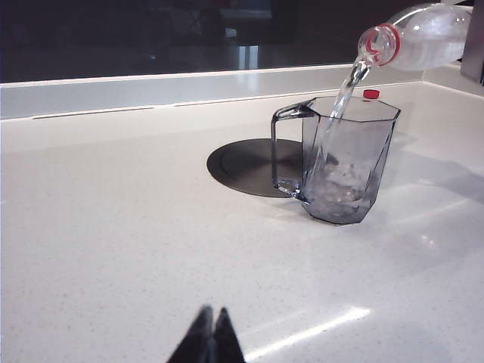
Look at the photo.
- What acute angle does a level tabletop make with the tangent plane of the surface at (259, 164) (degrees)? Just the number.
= 0
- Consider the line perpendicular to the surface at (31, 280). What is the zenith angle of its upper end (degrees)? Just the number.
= 0
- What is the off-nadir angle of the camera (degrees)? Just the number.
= 62
